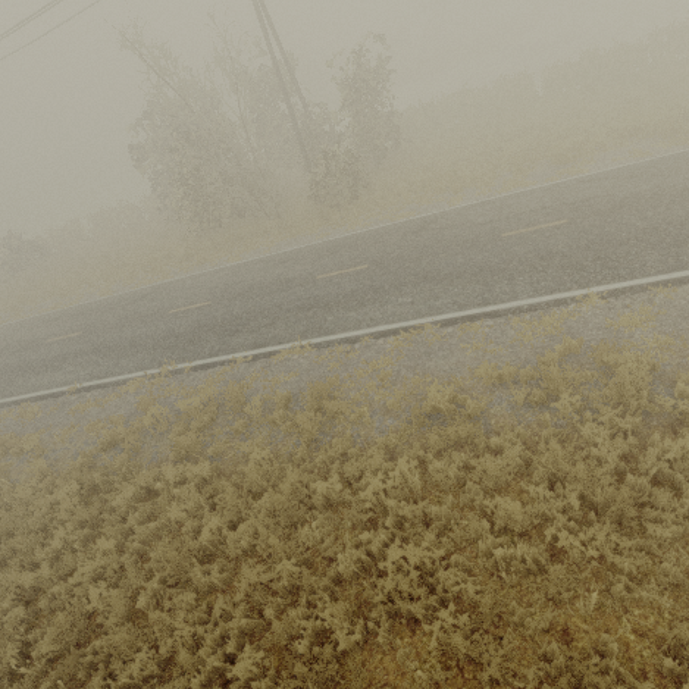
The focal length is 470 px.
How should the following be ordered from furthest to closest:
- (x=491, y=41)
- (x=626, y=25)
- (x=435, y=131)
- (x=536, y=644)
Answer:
1. (x=491, y=41)
2. (x=626, y=25)
3. (x=435, y=131)
4. (x=536, y=644)

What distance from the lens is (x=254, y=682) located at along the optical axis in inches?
231

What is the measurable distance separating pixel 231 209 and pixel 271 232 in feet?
10.1

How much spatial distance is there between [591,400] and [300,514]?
5.41m

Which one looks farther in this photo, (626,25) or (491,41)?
(491,41)

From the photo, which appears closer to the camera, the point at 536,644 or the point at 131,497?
the point at 536,644

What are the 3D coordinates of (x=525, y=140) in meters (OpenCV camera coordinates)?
(7.85, -8.82, 20.56)

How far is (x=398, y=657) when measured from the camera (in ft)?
18.8

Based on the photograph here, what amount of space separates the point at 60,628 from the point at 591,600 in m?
7.88

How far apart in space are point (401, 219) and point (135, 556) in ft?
46.8

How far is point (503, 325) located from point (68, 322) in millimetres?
18047

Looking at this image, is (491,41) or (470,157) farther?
(491,41)

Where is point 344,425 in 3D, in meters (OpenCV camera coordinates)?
(0.01, 1.67, 9.60)

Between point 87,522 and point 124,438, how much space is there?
2340 millimetres

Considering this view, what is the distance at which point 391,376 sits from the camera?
1038cm

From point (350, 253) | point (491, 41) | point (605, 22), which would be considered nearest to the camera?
point (350, 253)

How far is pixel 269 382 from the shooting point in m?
11.8

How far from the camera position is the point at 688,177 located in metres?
13.0

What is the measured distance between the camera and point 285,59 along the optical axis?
23135 mm

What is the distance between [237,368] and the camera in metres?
12.7

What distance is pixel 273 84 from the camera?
86.1ft
